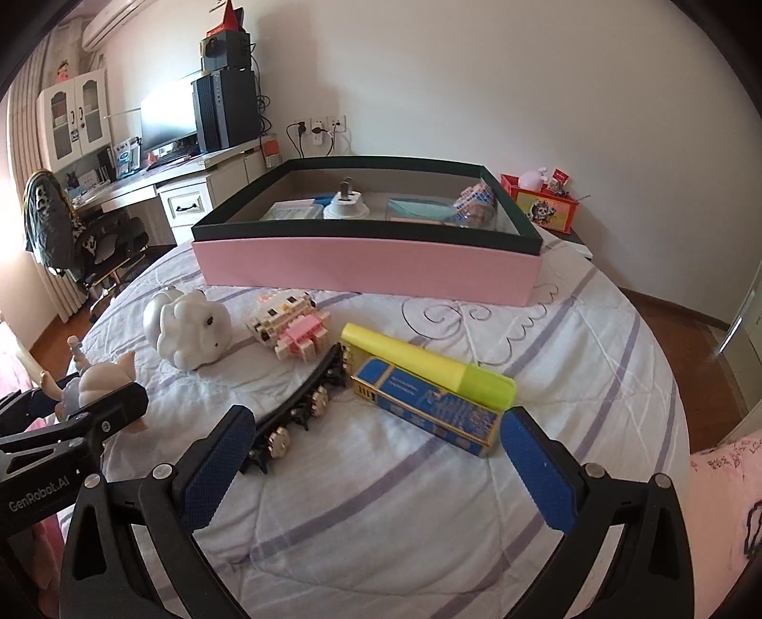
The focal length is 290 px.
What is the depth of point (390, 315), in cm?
20.5
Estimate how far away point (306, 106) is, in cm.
106.5
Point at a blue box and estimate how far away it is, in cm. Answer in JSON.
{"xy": [429, 407], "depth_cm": 13.8}
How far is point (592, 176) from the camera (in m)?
1.010
